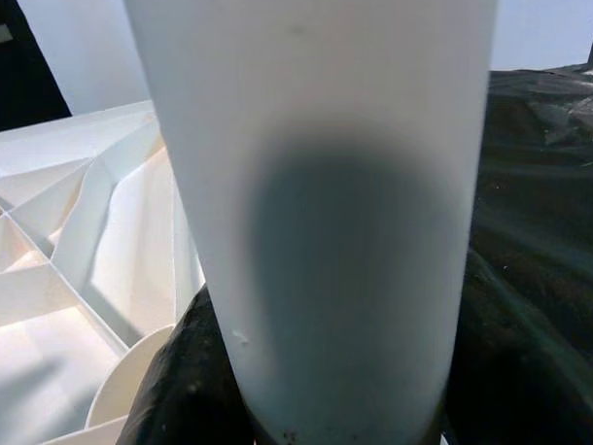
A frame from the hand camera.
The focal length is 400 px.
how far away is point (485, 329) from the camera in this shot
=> Approx. 5.8 cm.
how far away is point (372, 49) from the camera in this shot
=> Approx. 4.4 cm.
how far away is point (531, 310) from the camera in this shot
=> Approx. 6.1 cm.
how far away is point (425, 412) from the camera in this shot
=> Approx. 5.9 cm.
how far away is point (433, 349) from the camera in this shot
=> Approx. 5.6 cm.
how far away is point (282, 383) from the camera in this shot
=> Approx. 5.5 cm.
